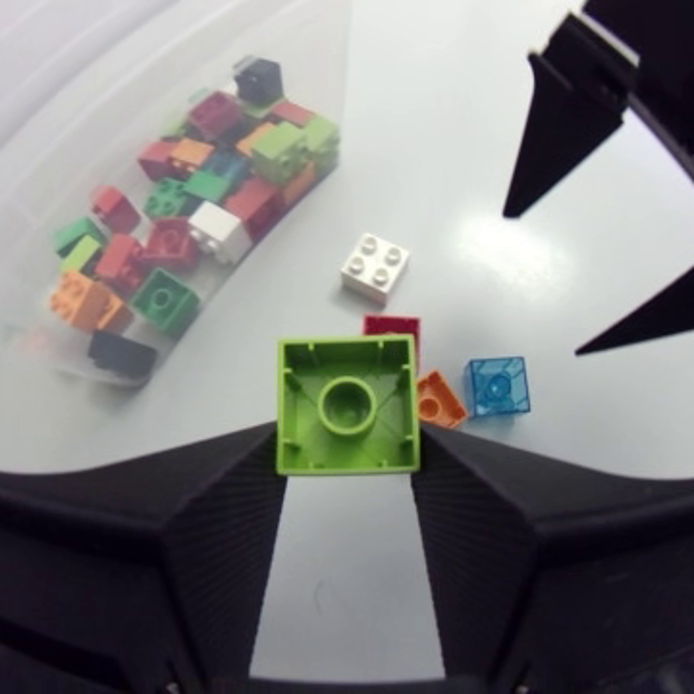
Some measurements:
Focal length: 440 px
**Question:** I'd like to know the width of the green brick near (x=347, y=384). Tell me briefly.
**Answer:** Roughly 0.032 m.

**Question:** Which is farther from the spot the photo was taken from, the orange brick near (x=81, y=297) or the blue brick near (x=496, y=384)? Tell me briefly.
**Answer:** Probably the blue brick.

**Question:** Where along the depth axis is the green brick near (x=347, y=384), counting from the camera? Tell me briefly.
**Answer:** 0.099 m, roughly.

